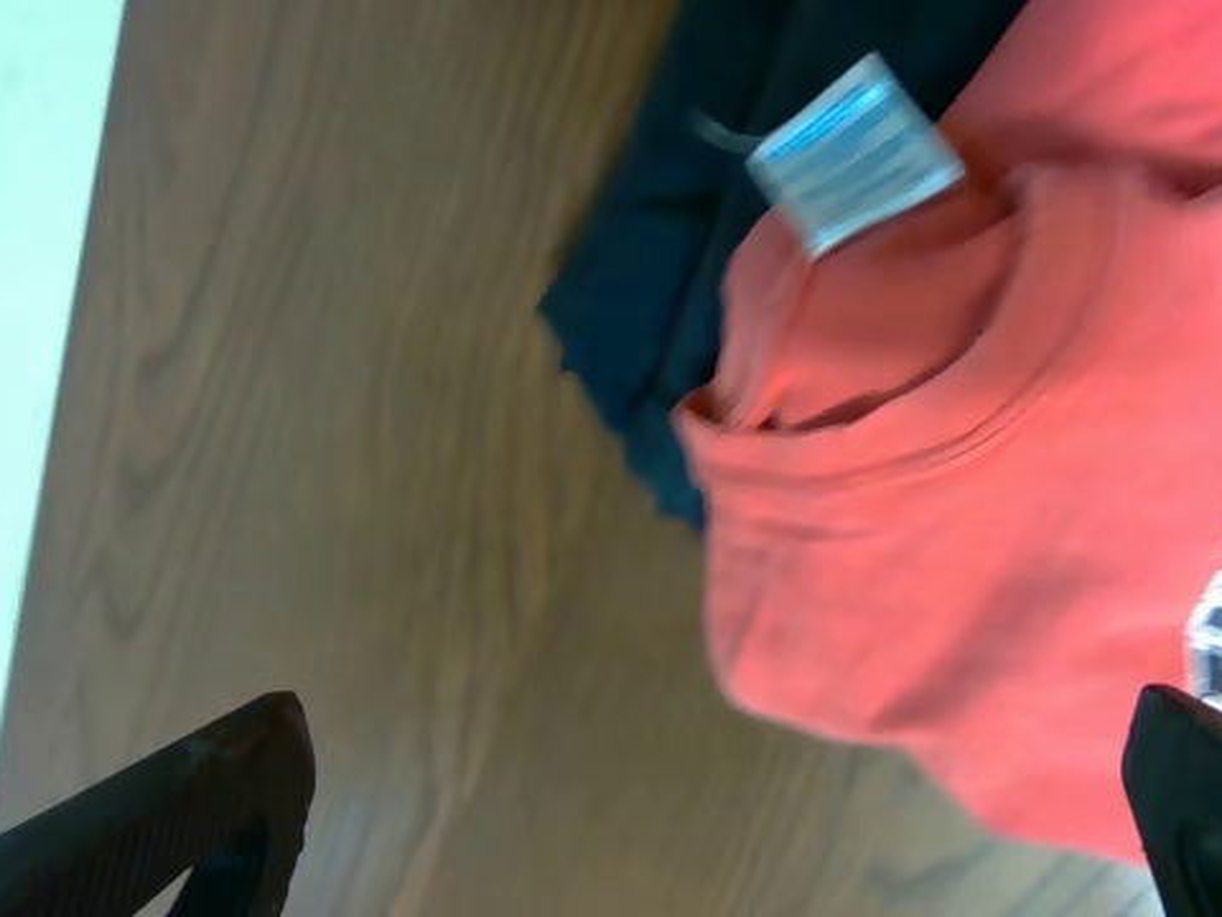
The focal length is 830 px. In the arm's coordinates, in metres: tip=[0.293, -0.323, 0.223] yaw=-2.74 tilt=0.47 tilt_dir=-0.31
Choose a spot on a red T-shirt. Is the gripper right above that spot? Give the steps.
Red T-shirt: pixel (1108, 431)
Where the gripper would land: (885, 543)
Error right in the image: about 0.047 m
Error up in the image: about 0.030 m
Image right, in the arm's axes = (cos(yaw), sin(yaw)) = (cos(-2.74), sin(-2.74)) = (-0.920, -0.391)
Image up, in the arm's axes = (-sin(yaw), cos(yaw)) = (0.391, -0.920)
Move = error right * image right + error up * image up = 0.047 * (-0.920, -0.391) + 0.030 * (0.391, -0.920) = (-0.032, -0.046) m
Goal = tip + move = (0.293, -0.323) + (-0.032, -0.046) = (0.261, -0.369) m
Length of the move = sqrt((-0.032)^2 + (-0.046)^2) = 0.056 m
Lined up (within 0.02 m)? 0.056 >= 0.02, so no
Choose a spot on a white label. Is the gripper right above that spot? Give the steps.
White label: pixel (854, 164)
Where the gripper would land: (885, 543)
Error right in the image: about -0.006 m
Error up in the image: about 0.086 m
Image right, in the arm's axes = (cos(yaw), sin(yaw)) = (cos(-2.74), sin(-2.74)) = (-0.920, -0.391)
Image up, in the arm's axes = (-sin(yaw), cos(yaw)) = (0.391, -0.920)
Move = error right * image right + error up * image up = -0.006 * (-0.920, -0.391) + 0.086 * (0.391, -0.920) = (0.039, -0.077) m
Goal = tip + move = (0.293, -0.323) + (0.039, -0.077) = (0.332, -0.400) m
Length of the move = sqrt(0.039^2 + (-0.077)^2) = 0.086 m
Lined up (within 0.02 m)? 0.086 >= 0.02, so no
